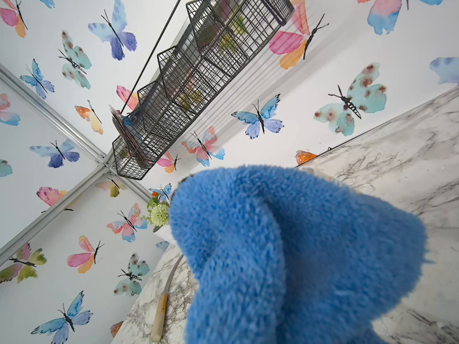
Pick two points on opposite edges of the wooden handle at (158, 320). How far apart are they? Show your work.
Real size ≈ 11.9 cm
Edges: (155, 342), (162, 292)
Size in the image = √((162 − 155)² + (342 − 292)²) = 50 px
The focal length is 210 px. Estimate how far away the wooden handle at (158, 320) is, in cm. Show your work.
Depth = focal length × real size / size in the image = 210 × 11.9 / 50 = 50.0 cm
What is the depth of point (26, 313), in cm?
60.0
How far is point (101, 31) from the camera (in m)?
0.544
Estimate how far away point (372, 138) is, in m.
0.422
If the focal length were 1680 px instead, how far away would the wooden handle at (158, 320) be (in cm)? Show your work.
Depth = focal length × real size / size in the image = 1680 × 11.9 / 50 = 399.8 cm
